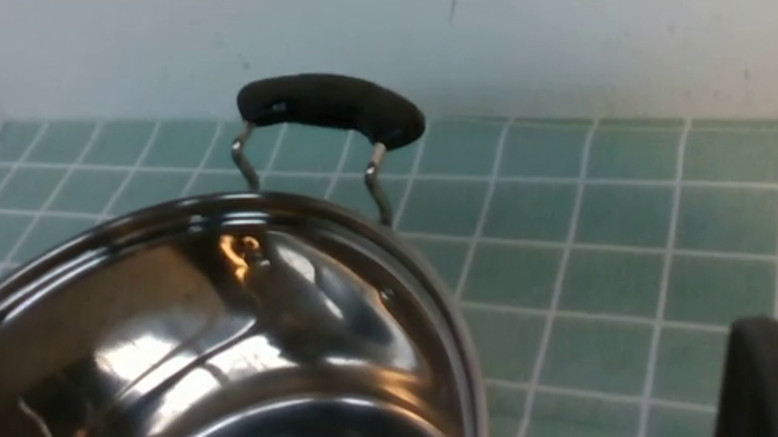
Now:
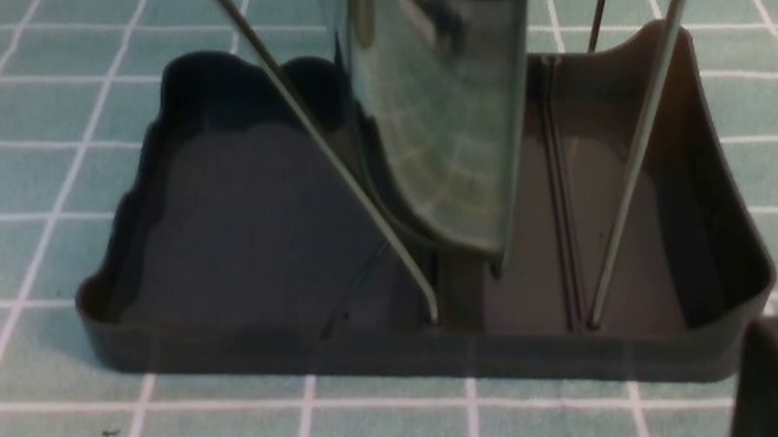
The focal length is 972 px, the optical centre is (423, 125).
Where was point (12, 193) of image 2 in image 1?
out of view
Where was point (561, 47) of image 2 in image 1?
out of view
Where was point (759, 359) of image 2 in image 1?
on the gripper
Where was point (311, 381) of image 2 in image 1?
out of view
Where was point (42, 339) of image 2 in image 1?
out of view
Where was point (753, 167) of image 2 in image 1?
out of view
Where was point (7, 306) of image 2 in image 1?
out of view
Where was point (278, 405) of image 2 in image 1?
out of view
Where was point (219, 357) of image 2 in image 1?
out of view
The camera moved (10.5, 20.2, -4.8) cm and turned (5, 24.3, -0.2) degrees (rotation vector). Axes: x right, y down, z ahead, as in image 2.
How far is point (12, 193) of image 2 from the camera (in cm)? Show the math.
Same point in image 1: out of view, so can't triangulate
Depth ≈ 45.1 cm
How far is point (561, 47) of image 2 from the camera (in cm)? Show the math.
Same point in image 1: out of view, so can't triangulate
Depth ≈ 53.2 cm
